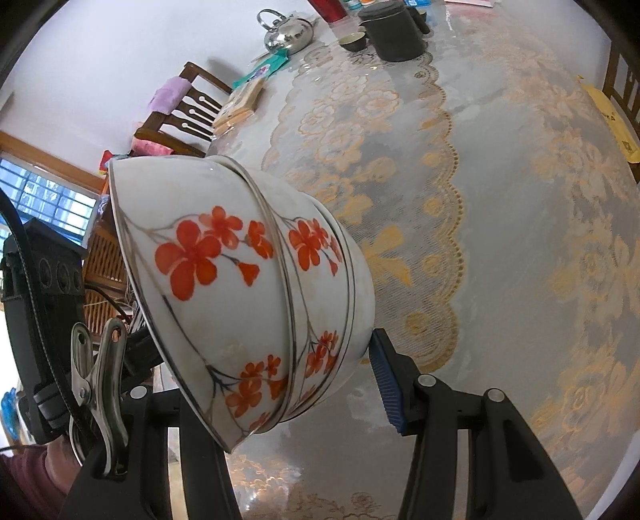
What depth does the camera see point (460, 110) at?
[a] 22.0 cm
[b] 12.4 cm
a
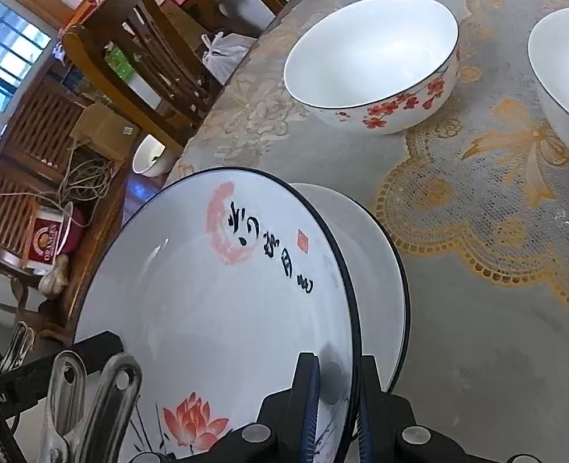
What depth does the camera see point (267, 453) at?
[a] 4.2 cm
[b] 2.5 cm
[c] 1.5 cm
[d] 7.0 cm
d
